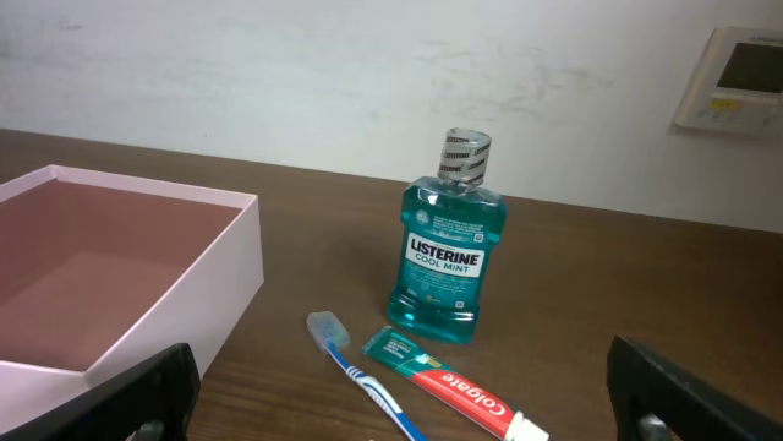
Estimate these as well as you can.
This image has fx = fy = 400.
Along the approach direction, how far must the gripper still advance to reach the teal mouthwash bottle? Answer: Looks like 0.183 m.
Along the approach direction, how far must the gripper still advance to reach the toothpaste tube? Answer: Looks like 0.138 m.
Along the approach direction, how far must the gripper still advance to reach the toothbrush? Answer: Looks like 0.190 m.
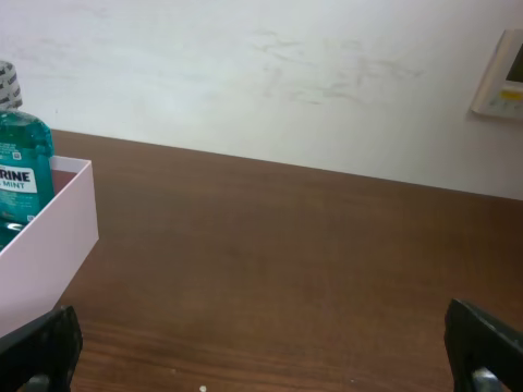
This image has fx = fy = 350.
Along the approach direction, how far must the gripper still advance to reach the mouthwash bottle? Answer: Looks like 0.204 m.
